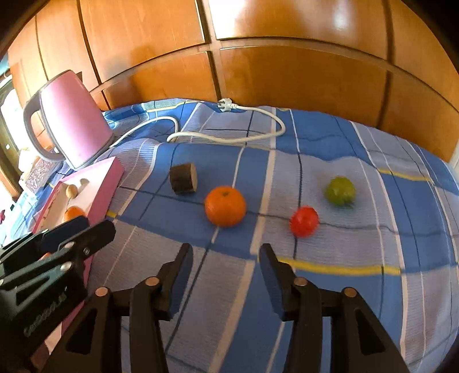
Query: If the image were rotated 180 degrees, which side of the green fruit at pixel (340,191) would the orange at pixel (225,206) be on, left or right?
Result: Right
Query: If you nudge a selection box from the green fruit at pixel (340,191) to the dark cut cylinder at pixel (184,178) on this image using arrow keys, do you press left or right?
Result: Left
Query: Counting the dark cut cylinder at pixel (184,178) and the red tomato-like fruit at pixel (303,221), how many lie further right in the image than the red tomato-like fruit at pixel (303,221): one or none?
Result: None
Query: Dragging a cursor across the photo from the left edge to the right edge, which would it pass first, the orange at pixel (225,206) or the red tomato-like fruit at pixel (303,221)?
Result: The orange
